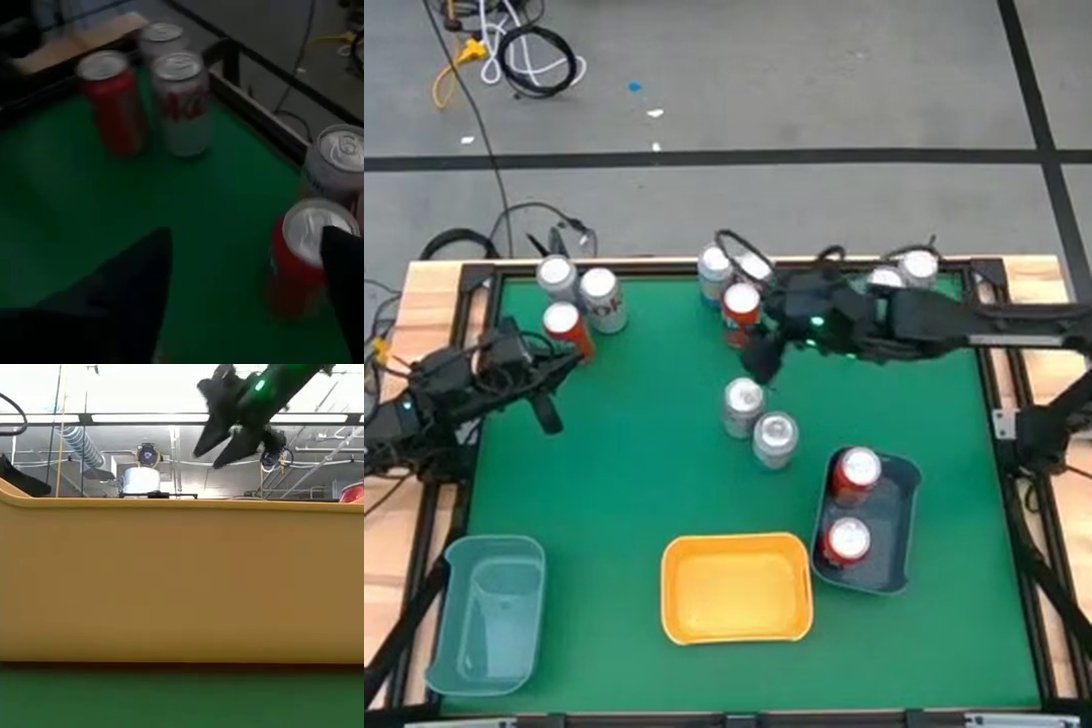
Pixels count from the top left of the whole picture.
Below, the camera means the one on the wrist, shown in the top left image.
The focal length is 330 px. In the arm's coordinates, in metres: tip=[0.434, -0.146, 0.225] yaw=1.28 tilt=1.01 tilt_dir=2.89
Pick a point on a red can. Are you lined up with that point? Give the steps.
Red can: pixel (302, 253)
Where the gripper would land, going straight down: (233, 362)
Error right in the image: about 0.051 m
Error up in the image: about 0.050 m
Image right, in the arm's axes = (cos(yaw), sin(yaw)) = (cos(1.28), sin(1.28)) = (0.287, 0.958)
Image up, in the arm's axes = (-sin(yaw), cos(yaw)) = (-0.958, 0.287)
Move = error right * image right + error up * image up = 0.051 * (0.287, 0.958) + 0.050 * (-0.958, 0.287) = (-0.033, 0.063) m
Goal = tip + move = (0.434, -0.146) + (-0.033, 0.063) = (0.401, -0.083) m
Distance to move = sqrt((-0.033)^2 + 0.063^2) = 0.071 m
Lined up (within 0.02 m)? 0.071 >= 0.02, so no
